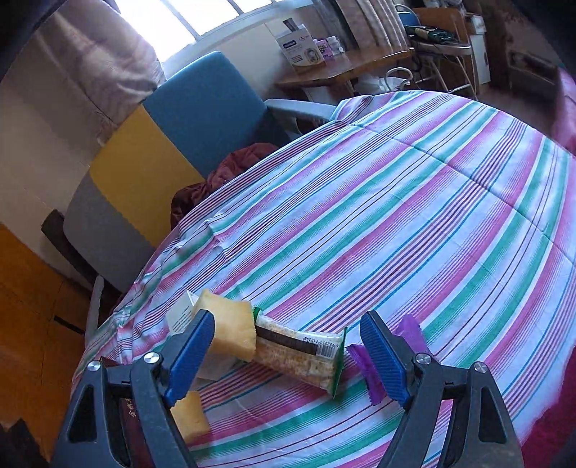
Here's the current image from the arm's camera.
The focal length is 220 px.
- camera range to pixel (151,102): 23.5 in
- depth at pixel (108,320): 17.5 in
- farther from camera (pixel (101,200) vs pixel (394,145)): pixel (101,200)
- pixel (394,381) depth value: 2.7 in
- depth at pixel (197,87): 24.7 in
